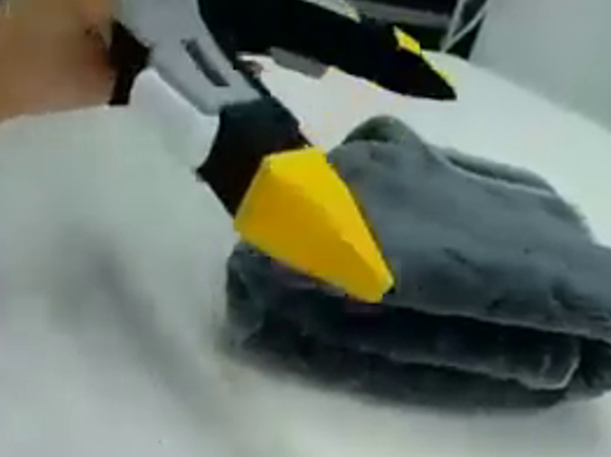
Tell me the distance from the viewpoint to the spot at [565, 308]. 17.1 centimeters
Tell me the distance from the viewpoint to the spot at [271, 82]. 60.1 centimeters
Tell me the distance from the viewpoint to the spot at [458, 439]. 18.3 centimeters
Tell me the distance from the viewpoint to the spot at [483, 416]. 19.5 centimeters
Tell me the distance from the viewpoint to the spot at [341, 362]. 21.6 centimeters
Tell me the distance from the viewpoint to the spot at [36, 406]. 16.9 centimeters
